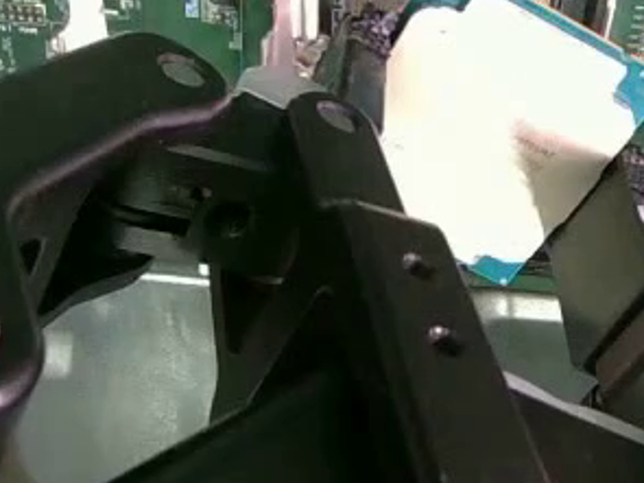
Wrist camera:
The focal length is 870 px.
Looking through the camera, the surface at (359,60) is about 13.5 cm away.
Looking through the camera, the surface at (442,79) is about 14.2 cm away.
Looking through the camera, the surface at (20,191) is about 8.0 cm away.
